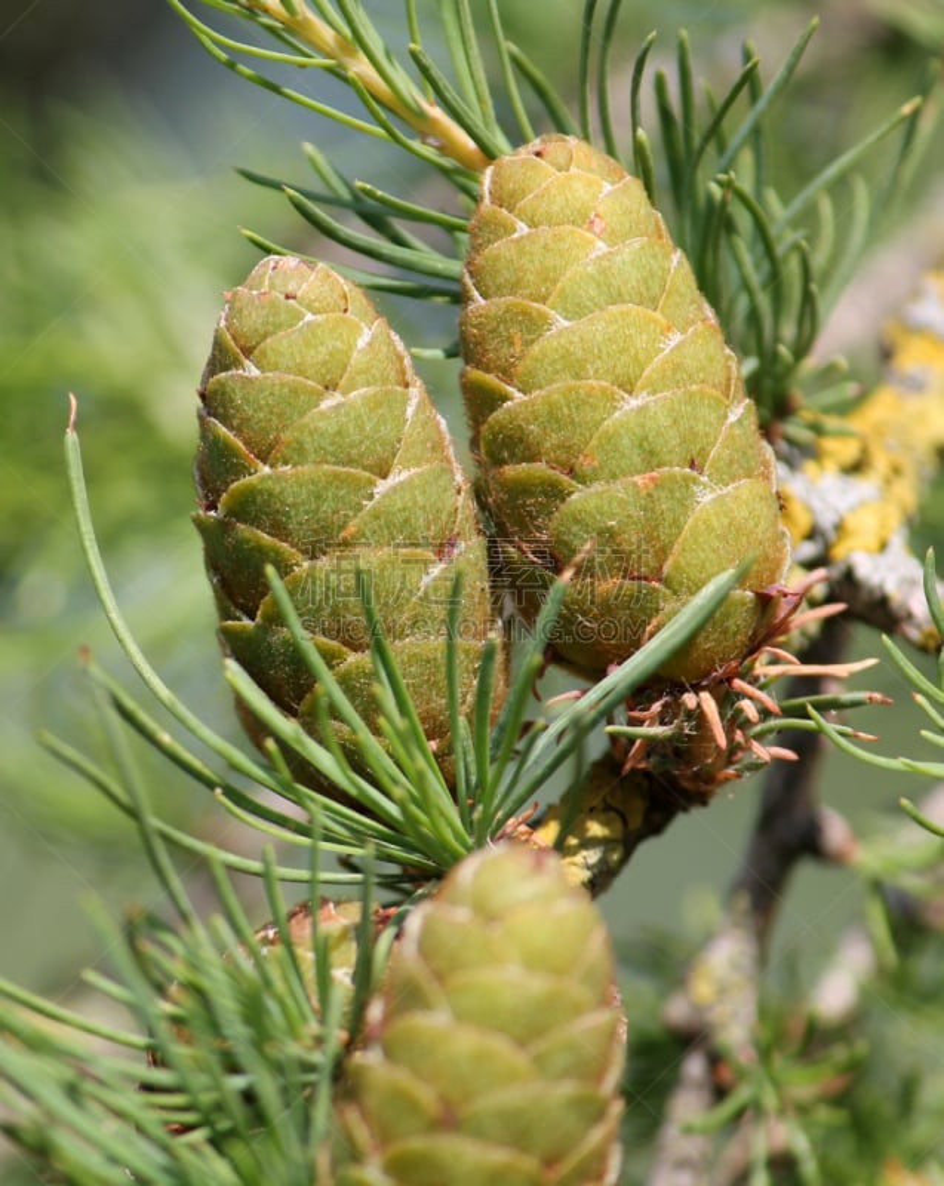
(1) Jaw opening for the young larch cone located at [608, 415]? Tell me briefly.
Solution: Width-wise, the young larch cone located at [608, 415] comes in at 1.5 cm.
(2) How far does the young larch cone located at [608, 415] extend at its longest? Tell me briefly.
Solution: The actual length of the young larch cone located at [608, 415] is close to 3.2 cm.
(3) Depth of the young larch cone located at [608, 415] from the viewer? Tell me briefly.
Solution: The distance between the lens and the young larch cone located at [608, 415] is 11.0 cm.
